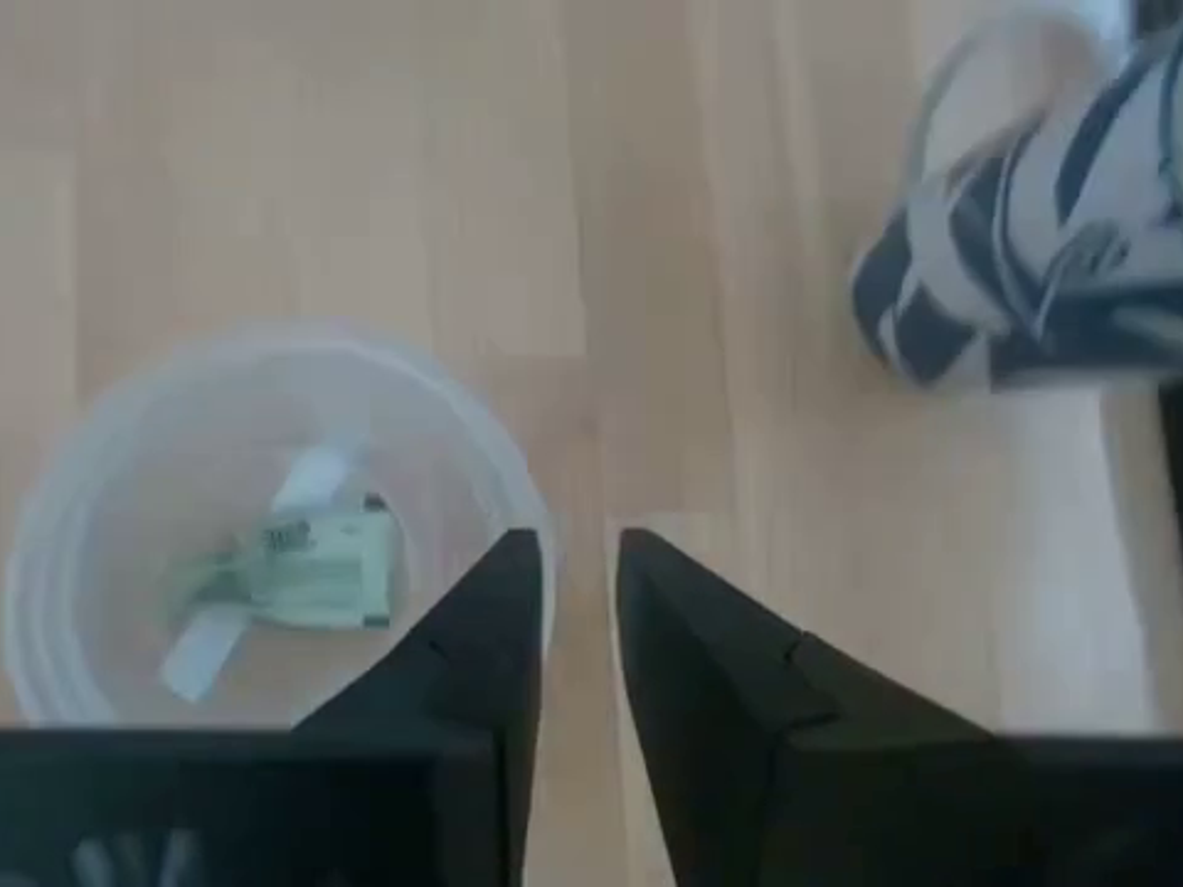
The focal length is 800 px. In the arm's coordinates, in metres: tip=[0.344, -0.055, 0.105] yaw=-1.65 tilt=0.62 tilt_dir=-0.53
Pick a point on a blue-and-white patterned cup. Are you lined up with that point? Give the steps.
Blue-and-white patterned cup: at (1070, 259)
Where the gripper would land if lowered vertically: (400, 590)
Gap right in the picture ≈ 0.143 m
Gap up in the picture ≈ 0.079 m
Picture right, in the arm's axes = (cos(yaw), sin(yaw)) = (cos(-1.65), sin(-1.65)) = (-0.079, -0.997)
Picture up, in the arm's axes = (-sin(yaw), cos(yaw)) = (0.997, -0.079)
Move = gap right × picture right + gap up × picture up = 0.143 × (-0.079, -0.997) + 0.079 × (0.997, -0.079) = (0.067, -0.149) m
Target = tip + move = (0.344, -0.055) + (0.067, -0.149) = (0.411, -0.204) m
Length of the move = √(0.067² + (-0.149)²) = 0.163 m
Lined up (within 0.02 m)? 0.163 ≥ 0.02, so no
